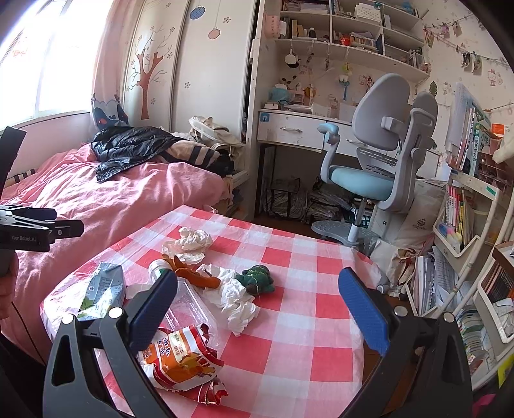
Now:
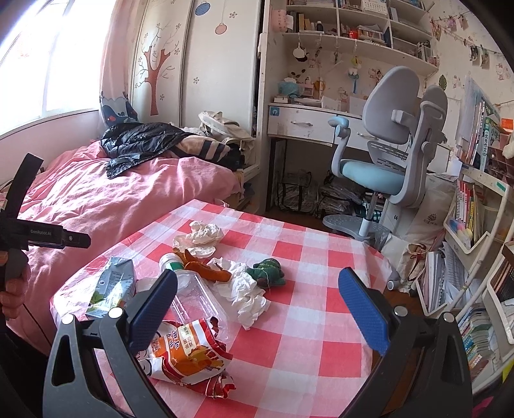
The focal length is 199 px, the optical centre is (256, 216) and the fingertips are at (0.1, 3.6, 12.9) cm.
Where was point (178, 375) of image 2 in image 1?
[170, 382]
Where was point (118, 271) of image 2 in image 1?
[108, 277]
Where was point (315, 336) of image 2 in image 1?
[305, 342]
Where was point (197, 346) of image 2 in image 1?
[188, 353]
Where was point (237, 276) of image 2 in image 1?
[226, 282]
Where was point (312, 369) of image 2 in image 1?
[303, 375]
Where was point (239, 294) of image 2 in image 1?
[228, 301]
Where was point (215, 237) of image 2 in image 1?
[204, 243]
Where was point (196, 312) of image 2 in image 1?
[186, 319]
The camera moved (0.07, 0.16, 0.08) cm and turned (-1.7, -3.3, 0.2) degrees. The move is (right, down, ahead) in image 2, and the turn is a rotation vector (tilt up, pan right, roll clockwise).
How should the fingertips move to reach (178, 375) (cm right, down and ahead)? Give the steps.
Same point in image 1: (170, 382)
Lens distortion: too large to triangulate
Depth by eye ≈ 12.9 cm
Right of the camera ≈ -7.3 cm
Down from the camera ≈ 14.9 cm
Offset = (right, down, depth) − fingertips = (-7.3, 14.9, 12.9) − (0.1, 3.6, 12.9) = (-7.4, 11.3, 0.0) cm
Between the fingers? no
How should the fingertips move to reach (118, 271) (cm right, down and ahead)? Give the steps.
Same point in image 1: (108, 277)
Lens distortion: too large to triangulate
Depth by eye ≈ 23.9 cm
Right of the camera ≈ -21.0 cm
Down from the camera ≈ 8.4 cm
Offset = (right, down, depth) − fingertips = (-21.0, 8.4, 23.9) − (0.1, 3.6, 12.9) = (-21.1, 4.8, 11.0) cm
Between the fingers? no
